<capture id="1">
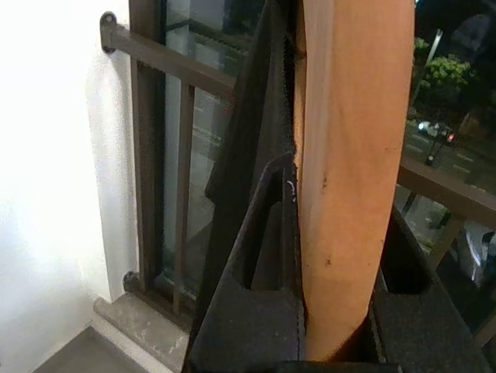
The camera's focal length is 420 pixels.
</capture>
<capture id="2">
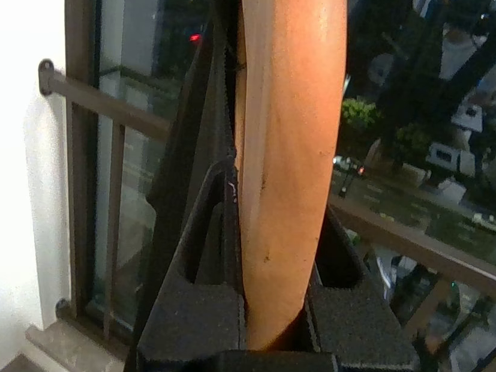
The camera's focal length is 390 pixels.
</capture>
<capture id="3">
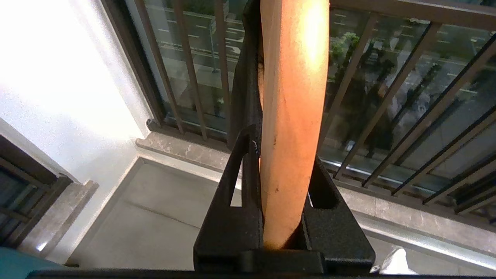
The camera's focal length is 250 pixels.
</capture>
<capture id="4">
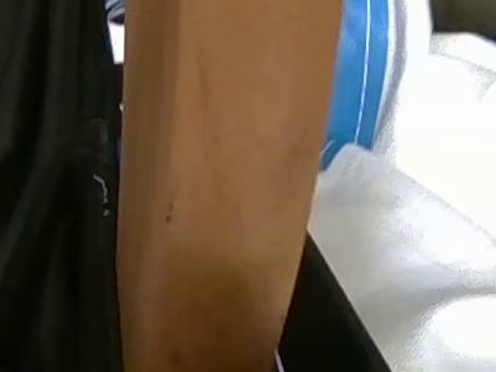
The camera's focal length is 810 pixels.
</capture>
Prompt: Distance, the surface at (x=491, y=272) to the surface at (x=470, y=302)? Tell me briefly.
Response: Roughly 1.3 cm in a straight line.

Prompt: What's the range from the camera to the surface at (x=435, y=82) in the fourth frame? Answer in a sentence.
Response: It's roughly 24.1 cm from the lens.

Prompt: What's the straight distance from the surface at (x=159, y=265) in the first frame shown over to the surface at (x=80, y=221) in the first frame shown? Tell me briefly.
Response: roughly 29.4 cm

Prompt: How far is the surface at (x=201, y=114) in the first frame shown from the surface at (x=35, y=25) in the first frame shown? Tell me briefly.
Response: About 31.7 cm.

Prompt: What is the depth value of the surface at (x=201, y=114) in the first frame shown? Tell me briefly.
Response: 83.7 cm.

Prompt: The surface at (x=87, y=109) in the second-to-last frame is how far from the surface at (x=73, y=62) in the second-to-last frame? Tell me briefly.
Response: Around 20.8 cm.

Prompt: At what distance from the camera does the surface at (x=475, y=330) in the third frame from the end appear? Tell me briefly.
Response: Estimated at 66.2 cm.

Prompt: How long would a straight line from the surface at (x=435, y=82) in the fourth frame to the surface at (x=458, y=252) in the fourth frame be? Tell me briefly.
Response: Estimated: 5.2 cm.

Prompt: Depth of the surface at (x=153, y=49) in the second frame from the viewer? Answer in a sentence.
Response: The camera is 74.7 cm from the surface at (x=153, y=49) in the second frame.

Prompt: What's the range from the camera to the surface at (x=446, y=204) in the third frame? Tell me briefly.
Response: 108.5 cm, roughly.

